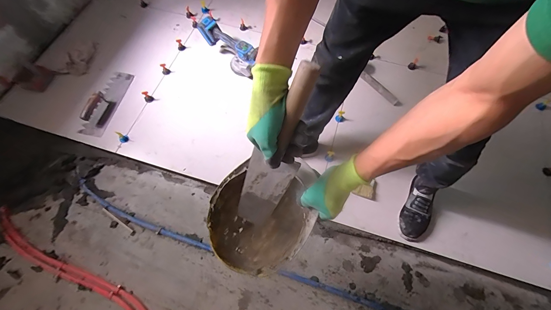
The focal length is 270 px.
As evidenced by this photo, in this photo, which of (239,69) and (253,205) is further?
(239,69)

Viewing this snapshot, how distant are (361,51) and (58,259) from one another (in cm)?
111.1

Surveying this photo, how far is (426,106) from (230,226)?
451mm

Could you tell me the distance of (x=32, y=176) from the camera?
99.7 centimetres

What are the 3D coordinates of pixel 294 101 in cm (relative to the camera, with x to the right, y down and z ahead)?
(2.8, -7.7, 38.8)

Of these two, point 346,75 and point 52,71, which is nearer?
point 346,75

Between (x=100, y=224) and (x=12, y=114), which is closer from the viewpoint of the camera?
(x=100, y=224)

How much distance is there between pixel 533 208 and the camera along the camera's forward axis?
92.7 centimetres

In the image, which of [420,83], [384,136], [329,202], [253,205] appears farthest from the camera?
[420,83]

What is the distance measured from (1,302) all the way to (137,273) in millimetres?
397

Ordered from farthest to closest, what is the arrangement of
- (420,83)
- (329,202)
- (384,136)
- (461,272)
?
(420,83)
(461,272)
(329,202)
(384,136)

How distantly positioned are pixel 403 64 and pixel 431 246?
0.804 metres

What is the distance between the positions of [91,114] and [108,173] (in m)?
0.245

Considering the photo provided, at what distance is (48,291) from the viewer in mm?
862

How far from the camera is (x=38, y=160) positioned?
3.321ft

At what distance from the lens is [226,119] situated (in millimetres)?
1080

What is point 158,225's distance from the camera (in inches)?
37.49

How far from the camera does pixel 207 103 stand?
3.761 feet

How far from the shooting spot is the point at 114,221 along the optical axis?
0.953 metres

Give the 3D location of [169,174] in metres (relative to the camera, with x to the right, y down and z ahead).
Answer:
(-0.402, 0.073, 1.030)

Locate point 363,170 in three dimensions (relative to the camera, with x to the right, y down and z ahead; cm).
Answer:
(13.9, 2.5, 43.1)

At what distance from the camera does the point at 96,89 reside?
43.72 inches

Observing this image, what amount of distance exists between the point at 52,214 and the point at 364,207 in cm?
109.7
